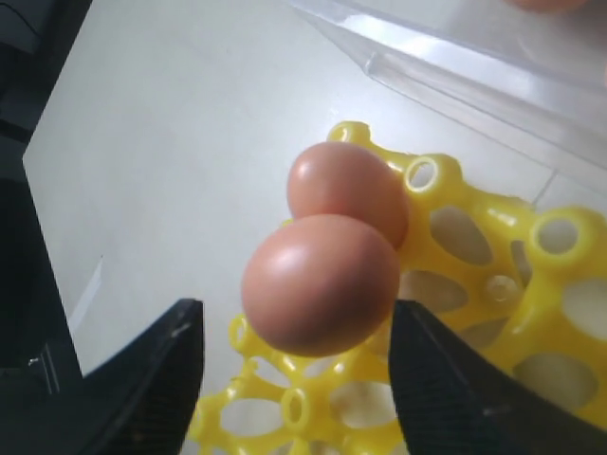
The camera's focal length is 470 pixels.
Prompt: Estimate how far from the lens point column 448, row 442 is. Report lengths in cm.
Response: It's about 8.2 cm away.

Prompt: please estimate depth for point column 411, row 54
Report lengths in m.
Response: That's 0.141 m.

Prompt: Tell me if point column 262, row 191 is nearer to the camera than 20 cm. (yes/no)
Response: no

